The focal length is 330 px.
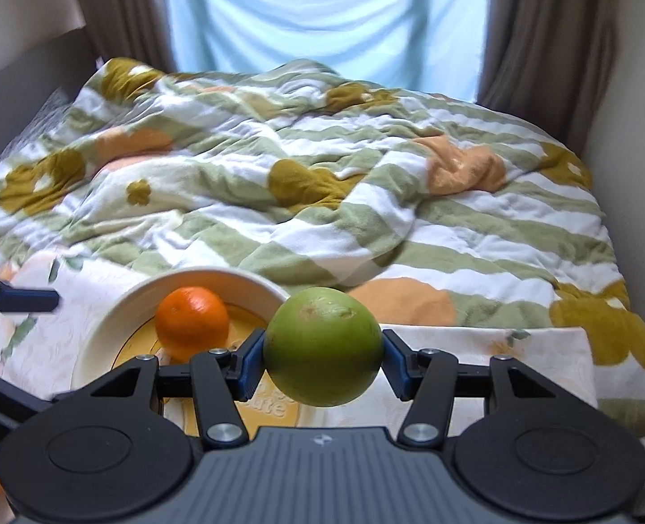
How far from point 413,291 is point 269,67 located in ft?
3.980

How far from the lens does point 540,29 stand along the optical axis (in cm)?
69.2

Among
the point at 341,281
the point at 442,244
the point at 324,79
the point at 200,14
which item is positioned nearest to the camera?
the point at 341,281

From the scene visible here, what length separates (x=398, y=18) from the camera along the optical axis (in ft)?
3.190

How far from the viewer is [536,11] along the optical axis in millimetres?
650

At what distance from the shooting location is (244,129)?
29.34 inches

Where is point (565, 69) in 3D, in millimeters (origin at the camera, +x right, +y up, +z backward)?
(826, 649, -758)

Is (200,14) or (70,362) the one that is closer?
(70,362)

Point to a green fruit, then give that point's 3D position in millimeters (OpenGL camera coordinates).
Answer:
(324, 347), at (1, -29, -111)

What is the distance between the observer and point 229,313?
26.3 cm

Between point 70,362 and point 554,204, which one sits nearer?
point 70,362

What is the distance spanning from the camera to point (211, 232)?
0.582 metres

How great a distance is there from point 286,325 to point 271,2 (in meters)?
1.389

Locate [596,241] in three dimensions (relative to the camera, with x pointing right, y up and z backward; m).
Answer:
(0.568, 0.039, -0.518)

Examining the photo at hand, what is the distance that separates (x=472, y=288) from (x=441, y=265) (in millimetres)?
81

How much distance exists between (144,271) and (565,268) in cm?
76.9

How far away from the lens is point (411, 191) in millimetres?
599

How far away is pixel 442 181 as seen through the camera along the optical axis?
2.083ft
